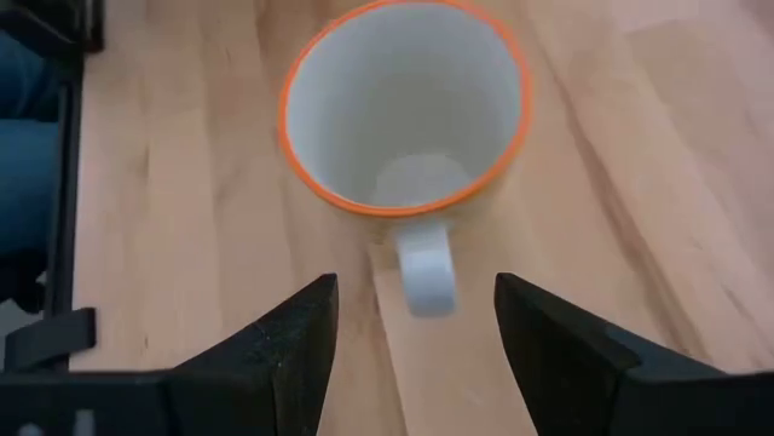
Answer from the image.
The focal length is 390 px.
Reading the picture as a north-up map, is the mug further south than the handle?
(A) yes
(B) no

B

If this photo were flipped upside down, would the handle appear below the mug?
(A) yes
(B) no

B

